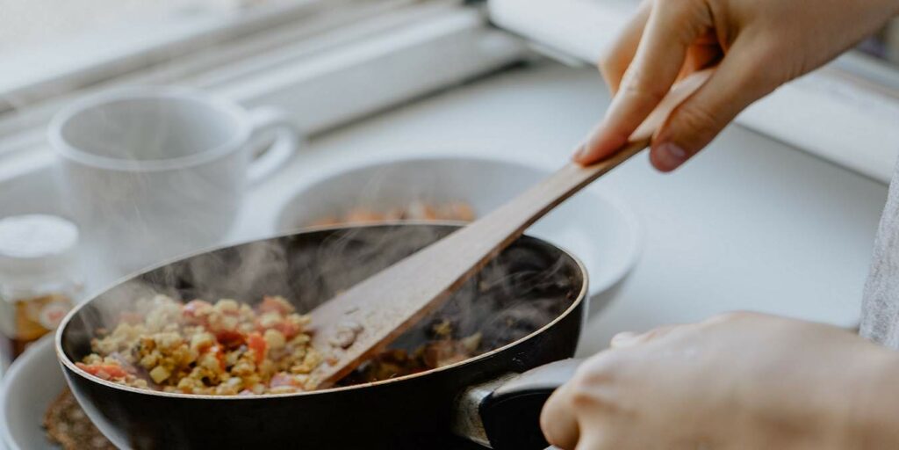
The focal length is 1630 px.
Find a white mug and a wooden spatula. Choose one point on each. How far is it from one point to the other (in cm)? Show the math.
White mug: at (161, 169), depth ≈ 82.6 cm
Wooden spatula: at (454, 259), depth ≈ 75.4 cm
Offset in the image plane ≈ 15.4 cm
Depth offset = 82.6 - 75.4 = 7.2 cm
Straight-line distance = sqrt(offset in the image plane^2 + depth offset^2) = sqrt(15.4^2 + 7.2^2) = 17.0 cm
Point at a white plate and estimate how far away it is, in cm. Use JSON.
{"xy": [485, 192], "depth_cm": 94.3}
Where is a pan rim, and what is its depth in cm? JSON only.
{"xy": [330, 389], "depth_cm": 66.0}
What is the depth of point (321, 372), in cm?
73.4
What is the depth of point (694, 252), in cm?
92.6
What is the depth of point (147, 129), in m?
0.916
